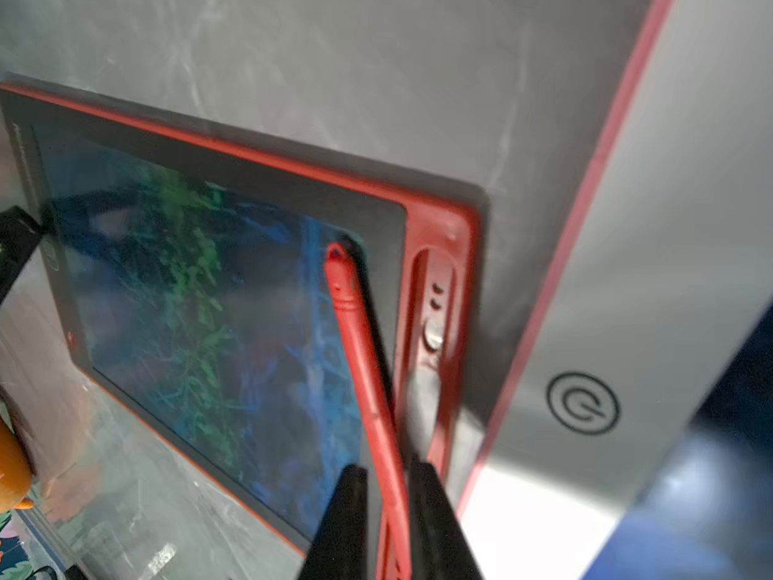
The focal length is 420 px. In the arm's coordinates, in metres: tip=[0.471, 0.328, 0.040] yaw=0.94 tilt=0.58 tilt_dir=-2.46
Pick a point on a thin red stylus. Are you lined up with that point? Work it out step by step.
Thin red stylus: pixel (338, 265)
Spot straight below the gripper: (395, 450)
Offset right in the image ≈ -0.017 m
Offset up in the image ≈ 0.043 m
Image right, in the arm's axes = (cos(yaw), sin(yaw)) = (cos(0.94), sin(0.94)) = (0.590, 0.808)
Image up, in the arm's axes = (-sin(yaw), cos(yaw)) = (-0.808, 0.590)
Move = offset right × image right + offset up × image up = -0.017 × (0.590, 0.808) + 0.043 × (-0.808, 0.590) = (-0.045, 0.012) m
New position = tip + move = (0.471, 0.328) + (-0.045, 0.012) = (0.426, 0.340) m
Length of the move = √((-0.045)² + 0.012²) = 0.047 m
Lined up (within 0.02 m)? 0.047 ≥ 0.02, so no
